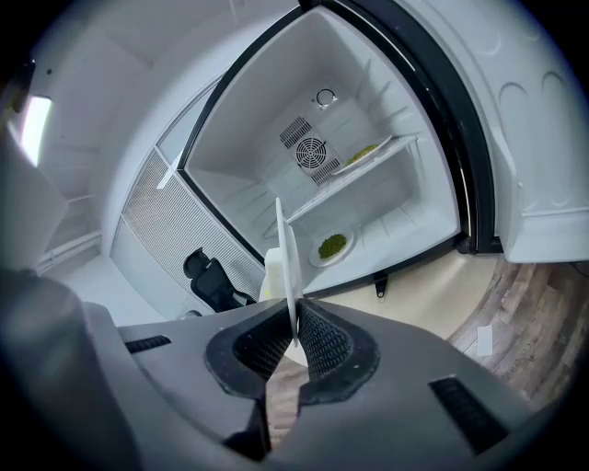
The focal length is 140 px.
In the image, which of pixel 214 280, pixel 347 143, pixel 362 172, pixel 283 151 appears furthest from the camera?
pixel 214 280

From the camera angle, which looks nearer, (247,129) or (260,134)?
(247,129)

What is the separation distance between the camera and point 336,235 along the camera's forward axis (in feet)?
1.362

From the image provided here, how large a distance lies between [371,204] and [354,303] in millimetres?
271

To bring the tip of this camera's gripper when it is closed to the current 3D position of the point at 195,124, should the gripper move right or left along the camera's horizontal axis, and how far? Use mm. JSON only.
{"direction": "left", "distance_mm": 172}

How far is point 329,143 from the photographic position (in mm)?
324

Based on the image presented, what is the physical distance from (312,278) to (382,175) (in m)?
0.333

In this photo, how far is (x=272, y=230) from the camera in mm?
344

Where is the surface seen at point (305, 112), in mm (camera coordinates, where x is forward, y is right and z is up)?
(294, 24, 310)

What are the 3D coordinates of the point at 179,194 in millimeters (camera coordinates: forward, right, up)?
(1170, -1211, 392)

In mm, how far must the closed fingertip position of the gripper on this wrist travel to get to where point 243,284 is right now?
1623

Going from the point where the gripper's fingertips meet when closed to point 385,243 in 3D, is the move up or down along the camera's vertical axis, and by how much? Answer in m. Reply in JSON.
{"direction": "up", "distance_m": 0.029}

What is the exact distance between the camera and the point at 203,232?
1.302 m

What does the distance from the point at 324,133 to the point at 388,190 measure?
23.2cm

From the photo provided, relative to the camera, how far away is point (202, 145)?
0.212 metres

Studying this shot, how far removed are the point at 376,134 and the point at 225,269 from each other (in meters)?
1.666

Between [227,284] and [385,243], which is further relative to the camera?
[227,284]

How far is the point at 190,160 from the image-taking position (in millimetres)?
225

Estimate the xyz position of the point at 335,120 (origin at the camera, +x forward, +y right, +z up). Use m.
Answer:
(0.288, 0.101, 0.284)

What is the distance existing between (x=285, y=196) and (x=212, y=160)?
23.7cm

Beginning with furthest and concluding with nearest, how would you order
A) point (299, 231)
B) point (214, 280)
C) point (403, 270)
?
point (214, 280) > point (299, 231) > point (403, 270)

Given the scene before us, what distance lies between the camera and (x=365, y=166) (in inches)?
7.79

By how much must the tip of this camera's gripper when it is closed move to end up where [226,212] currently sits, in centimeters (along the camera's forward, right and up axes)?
(17.2, -14.0, 9.6)

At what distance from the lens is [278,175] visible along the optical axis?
1.334 ft

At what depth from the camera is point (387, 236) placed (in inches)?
11.08

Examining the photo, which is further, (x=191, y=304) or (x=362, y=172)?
(x=191, y=304)

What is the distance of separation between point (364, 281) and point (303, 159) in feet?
1.130
